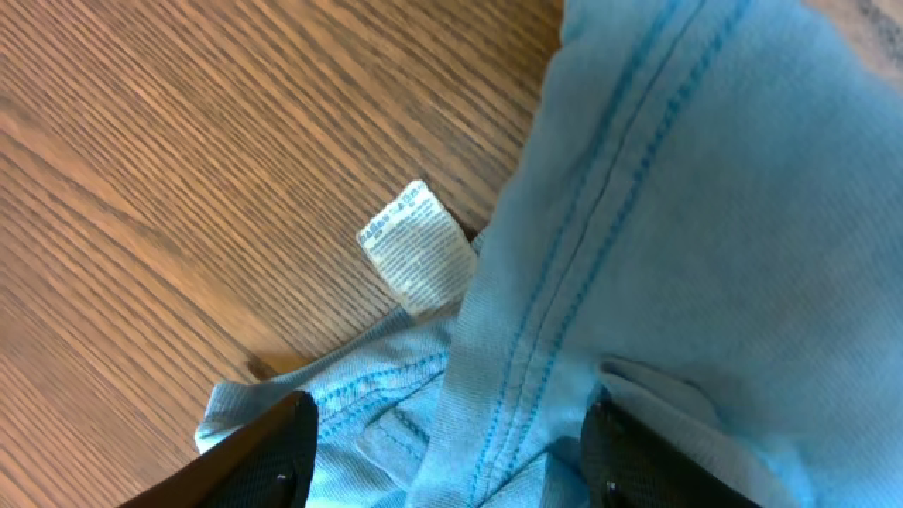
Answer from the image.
Do I correct left or right to get aligned with the blue cloth at [687, 287]? Format: JSON
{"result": "right"}
What's the camera's distance to the blue cloth at [687, 287]? (Unit: cm) Round it. Format: JSON
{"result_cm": 10}
